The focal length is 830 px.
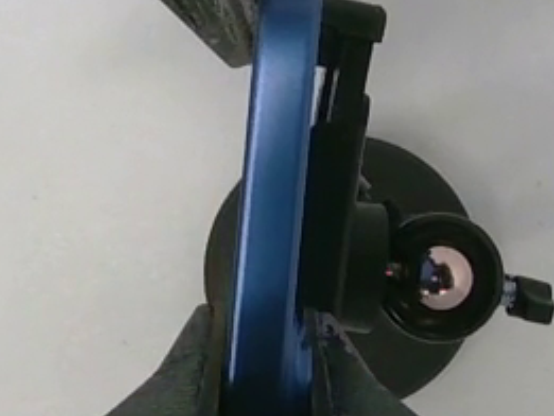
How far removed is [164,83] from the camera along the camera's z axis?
349mm

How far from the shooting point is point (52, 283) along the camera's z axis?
0.34 meters

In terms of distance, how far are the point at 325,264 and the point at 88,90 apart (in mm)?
221

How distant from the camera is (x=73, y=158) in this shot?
1.133 ft

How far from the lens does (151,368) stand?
1.112 ft

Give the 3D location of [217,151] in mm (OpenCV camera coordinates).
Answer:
(-25, -23, 347)

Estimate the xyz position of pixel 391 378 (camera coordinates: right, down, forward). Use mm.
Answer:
(45, 68, 327)

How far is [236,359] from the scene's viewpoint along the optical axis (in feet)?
0.34

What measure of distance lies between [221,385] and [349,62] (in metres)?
0.08

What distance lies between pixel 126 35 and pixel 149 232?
3.29 inches

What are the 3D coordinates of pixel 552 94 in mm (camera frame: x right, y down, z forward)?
(117, -48, 353)

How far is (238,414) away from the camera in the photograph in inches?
4.03

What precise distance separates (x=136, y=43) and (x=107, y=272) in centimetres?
9.7

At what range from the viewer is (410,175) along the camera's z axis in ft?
1.09

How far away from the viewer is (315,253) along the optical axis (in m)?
0.15

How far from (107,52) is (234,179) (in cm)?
7.6

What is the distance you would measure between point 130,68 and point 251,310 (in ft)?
0.86

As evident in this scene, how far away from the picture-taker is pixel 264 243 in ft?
0.34
